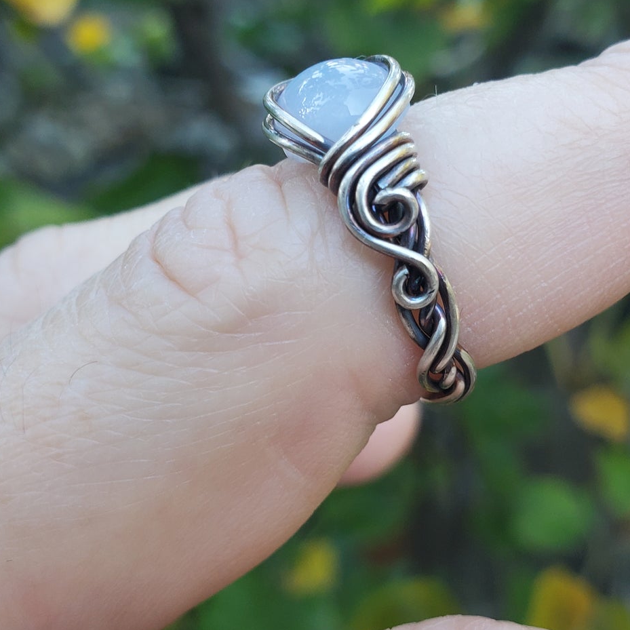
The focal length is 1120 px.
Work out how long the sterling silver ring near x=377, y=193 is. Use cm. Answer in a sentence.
It comes to about 3 cm.
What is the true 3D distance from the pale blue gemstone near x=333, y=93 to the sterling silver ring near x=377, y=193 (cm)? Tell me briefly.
1 cm
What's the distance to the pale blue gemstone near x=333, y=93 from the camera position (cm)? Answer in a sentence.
I'd say 8 cm.
